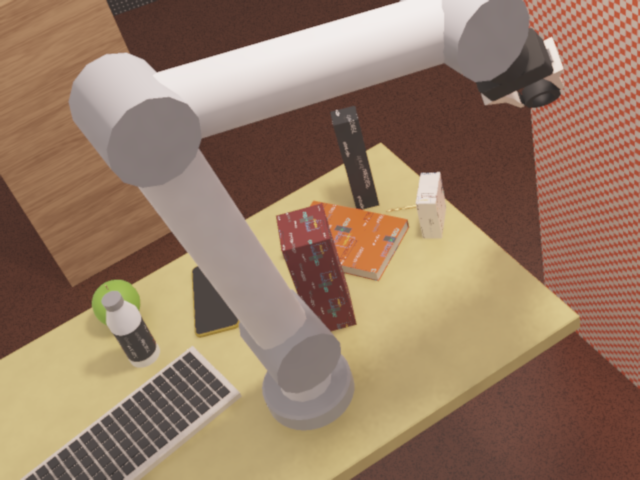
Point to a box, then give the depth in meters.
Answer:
(316, 265), 1.297 meters

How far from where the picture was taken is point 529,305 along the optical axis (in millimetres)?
1353

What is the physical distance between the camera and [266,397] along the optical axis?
4.270 feet

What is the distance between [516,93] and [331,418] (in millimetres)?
513

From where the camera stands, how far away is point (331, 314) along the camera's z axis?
1375mm

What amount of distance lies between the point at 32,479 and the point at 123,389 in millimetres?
186

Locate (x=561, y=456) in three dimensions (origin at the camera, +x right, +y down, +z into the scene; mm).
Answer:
(529, 474, 2010)

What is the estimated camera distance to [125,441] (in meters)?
1.326

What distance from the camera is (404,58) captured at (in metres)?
0.967

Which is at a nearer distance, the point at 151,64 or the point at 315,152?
the point at 315,152

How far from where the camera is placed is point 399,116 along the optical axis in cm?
294.4

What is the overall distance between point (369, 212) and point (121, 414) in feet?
1.688

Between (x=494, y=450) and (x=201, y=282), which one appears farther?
(x=494, y=450)

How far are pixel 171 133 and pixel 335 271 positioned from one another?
471 millimetres

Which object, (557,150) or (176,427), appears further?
(557,150)

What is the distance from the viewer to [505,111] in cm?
284.4

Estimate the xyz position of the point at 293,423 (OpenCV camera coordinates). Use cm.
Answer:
(-3.7, 25.6, 127.8)

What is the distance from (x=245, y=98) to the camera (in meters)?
0.923
